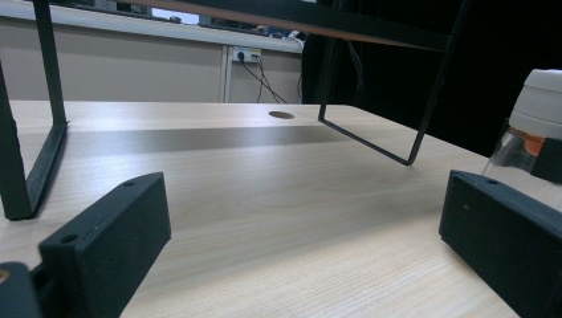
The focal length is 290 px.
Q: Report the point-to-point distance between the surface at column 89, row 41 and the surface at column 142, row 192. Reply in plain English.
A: Measured in 3D, the distance from the surface at column 89, row 41 to the surface at column 142, row 192 is 166.4 cm.
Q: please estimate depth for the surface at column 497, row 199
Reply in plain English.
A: The scene depth at the surface at column 497, row 199 is 8.5 cm.
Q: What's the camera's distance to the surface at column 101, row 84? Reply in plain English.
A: The distance between the lens and the surface at column 101, row 84 is 145.8 cm.
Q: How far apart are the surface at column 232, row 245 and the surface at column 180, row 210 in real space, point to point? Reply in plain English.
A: Taking depth into account, the surface at column 232, row 245 and the surface at column 180, row 210 are 7.1 cm apart.
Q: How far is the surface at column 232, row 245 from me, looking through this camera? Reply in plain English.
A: The surface at column 232, row 245 sits 24.0 cm from the camera.
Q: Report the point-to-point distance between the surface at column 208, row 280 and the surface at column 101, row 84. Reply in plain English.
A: The actual distance between the surface at column 208, row 280 and the surface at column 101, row 84 is close to 159.5 cm.
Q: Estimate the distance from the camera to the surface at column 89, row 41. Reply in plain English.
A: The z-distance from the camera to the surface at column 89, row 41 is 136.8 cm.
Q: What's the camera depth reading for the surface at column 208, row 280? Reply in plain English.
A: The surface at column 208, row 280 sits 20.2 cm from the camera.
